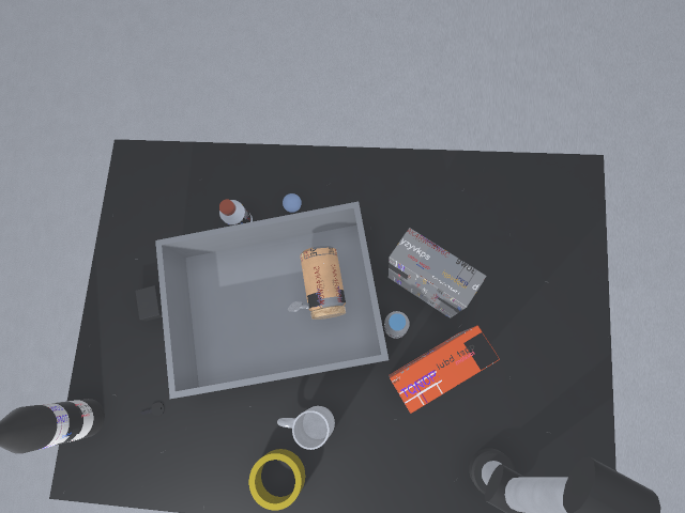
Distance from camera to the bottle at (396, 324): does it exceed 0.5 meters?
A) No B) Yes

B)

Depth order question: does the mug at (310, 426) come after the box at (434, 274) going away from the camera?
A) Yes B) No

A)

Which of these is closer to the viewer: point (460, 297) or point (328, 237)?
A) point (460, 297) B) point (328, 237)

A)

